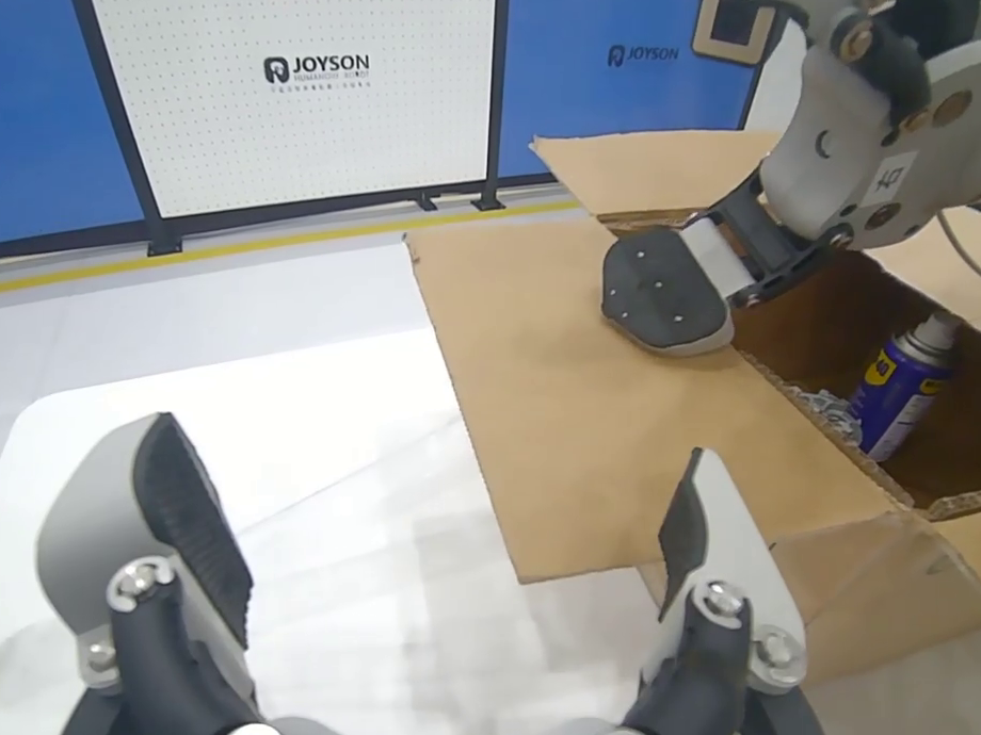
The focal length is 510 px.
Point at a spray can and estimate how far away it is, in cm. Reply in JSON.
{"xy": [903, 386], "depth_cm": 32.3}
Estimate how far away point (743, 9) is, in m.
0.20
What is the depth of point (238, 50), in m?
1.77
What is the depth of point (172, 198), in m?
2.00
